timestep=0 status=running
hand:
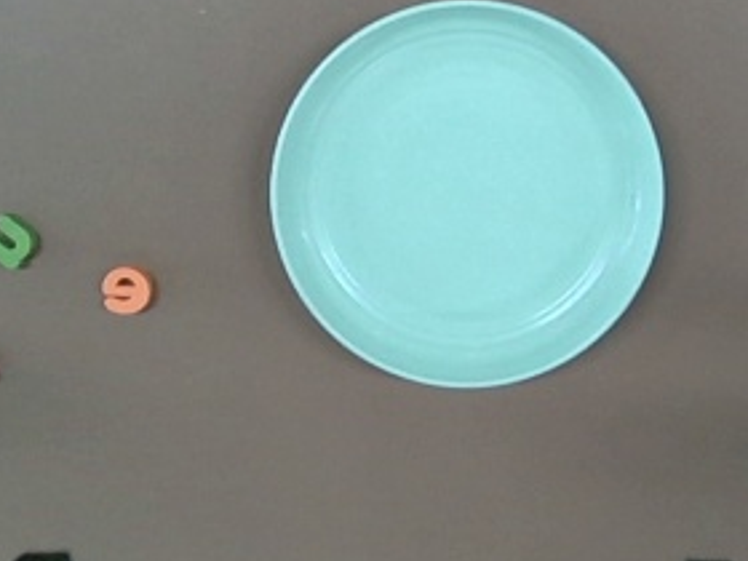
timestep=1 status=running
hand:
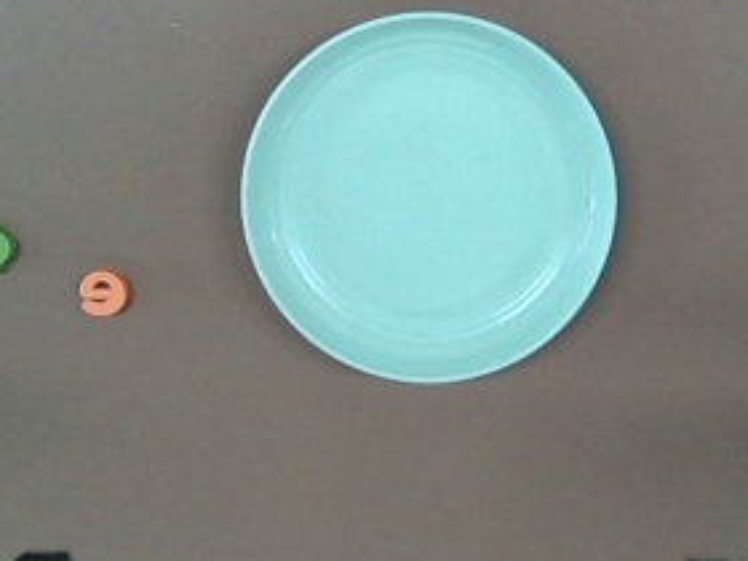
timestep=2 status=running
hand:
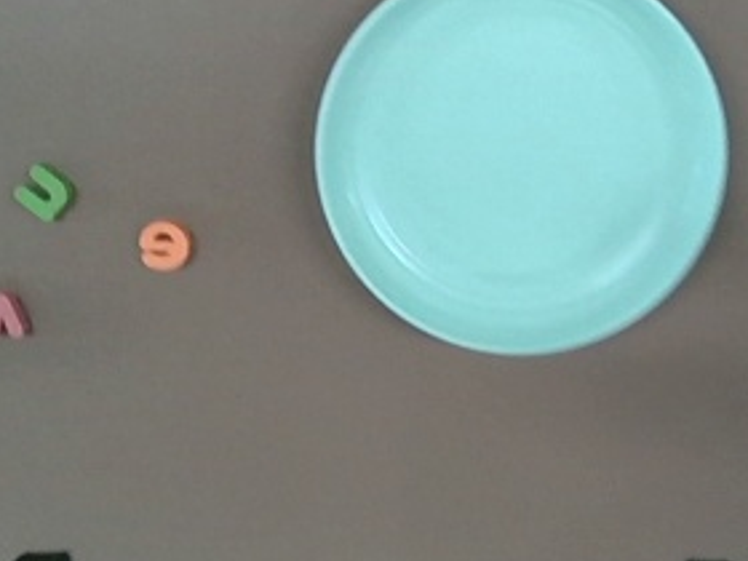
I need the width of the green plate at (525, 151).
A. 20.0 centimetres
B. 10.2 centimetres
A
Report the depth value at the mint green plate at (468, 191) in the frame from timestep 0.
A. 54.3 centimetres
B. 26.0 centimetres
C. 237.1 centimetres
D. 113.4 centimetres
A
